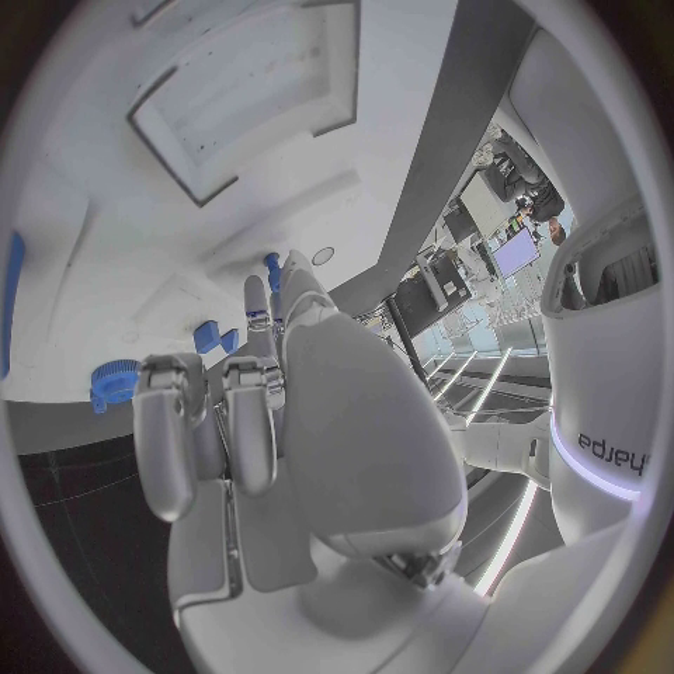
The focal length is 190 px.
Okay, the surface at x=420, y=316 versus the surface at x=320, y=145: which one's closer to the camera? surface at x=320, y=145
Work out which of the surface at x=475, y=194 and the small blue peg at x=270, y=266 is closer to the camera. small blue peg at x=270, y=266
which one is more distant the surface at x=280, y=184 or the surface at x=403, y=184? surface at x=403, y=184
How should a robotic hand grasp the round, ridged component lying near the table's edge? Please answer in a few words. Grip gently by its ridged rim.
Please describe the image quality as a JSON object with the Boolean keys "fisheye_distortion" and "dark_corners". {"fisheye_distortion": true, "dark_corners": true}
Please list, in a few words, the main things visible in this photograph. Robotic hand, white table, blue parts, robot body, cluttered background.
